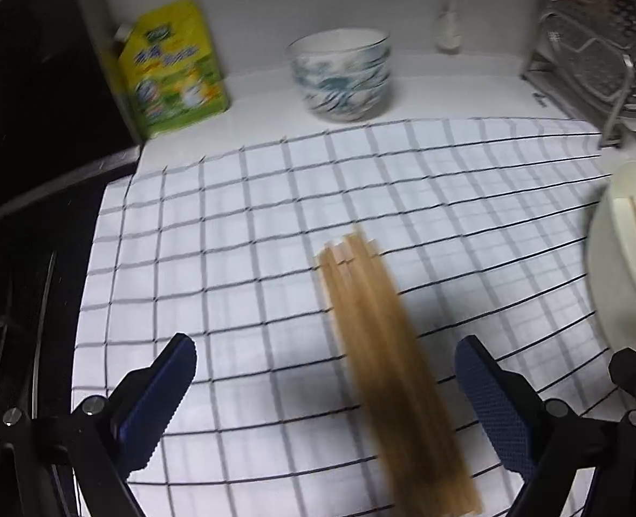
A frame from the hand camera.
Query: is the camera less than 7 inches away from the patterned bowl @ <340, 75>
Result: no
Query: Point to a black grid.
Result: <273, 208>
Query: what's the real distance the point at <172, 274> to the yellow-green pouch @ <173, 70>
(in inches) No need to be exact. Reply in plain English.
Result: About 11 inches apart.
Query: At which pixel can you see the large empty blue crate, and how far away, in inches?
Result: I don't see any large empty blue crate in this image.
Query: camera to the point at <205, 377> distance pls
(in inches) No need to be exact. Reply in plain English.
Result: Around 9 inches.
